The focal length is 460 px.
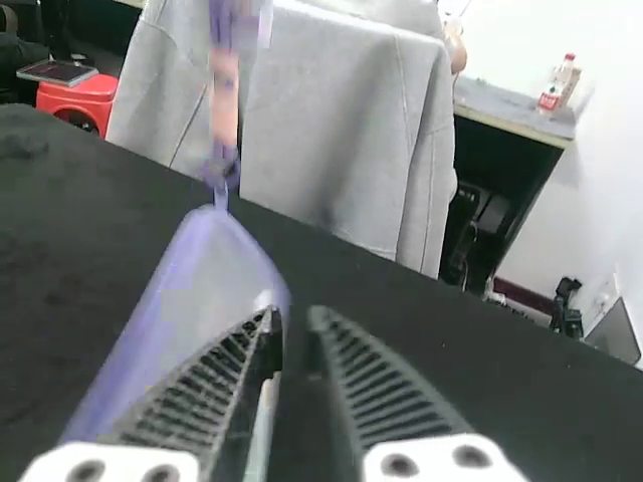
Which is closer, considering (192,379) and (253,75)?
(192,379)

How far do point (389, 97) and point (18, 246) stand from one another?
0.477m

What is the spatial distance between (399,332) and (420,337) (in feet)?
0.068

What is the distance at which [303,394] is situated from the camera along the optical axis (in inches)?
13.91

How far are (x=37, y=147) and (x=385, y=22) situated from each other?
1.543 feet

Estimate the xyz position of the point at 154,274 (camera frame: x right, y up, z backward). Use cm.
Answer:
(-15.0, -3.6, -42.4)

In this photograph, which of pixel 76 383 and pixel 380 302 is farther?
pixel 380 302

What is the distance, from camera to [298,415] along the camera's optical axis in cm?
33.8

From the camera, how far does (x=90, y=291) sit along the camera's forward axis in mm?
390

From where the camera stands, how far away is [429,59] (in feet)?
1.991

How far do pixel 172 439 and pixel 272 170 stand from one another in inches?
24.68

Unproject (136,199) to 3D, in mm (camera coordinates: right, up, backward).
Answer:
(-202, 41, -515)

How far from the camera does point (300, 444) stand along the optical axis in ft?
1.051

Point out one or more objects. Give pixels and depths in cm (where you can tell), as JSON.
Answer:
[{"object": "bottle", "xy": [558, 80]}, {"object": "red box", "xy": [75, 95]}, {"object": "table", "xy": [60, 221], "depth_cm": 45.6}, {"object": "pouch", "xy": [191, 311]}]

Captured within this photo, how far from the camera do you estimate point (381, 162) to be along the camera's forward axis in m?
0.662

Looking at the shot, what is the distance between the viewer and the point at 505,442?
1.173 feet

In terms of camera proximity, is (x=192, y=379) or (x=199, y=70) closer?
(x=192, y=379)

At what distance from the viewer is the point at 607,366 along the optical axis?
1.516 ft
